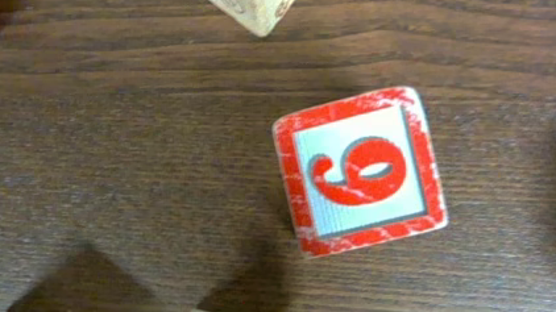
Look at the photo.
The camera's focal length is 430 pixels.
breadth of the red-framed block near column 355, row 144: 3 centimeters
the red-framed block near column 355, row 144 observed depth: 9 centimeters
